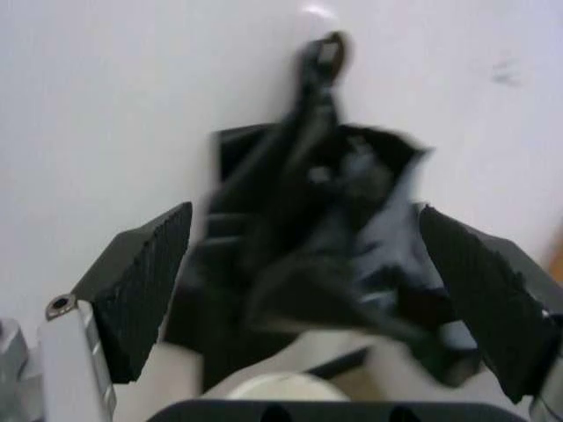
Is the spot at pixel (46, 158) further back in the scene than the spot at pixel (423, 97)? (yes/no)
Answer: No.
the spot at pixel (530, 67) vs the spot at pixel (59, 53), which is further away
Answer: spot at pixel (530, 67)
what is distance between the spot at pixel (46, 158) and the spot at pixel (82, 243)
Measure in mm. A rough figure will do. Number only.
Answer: 77
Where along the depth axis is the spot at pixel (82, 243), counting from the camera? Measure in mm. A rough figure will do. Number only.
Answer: 321
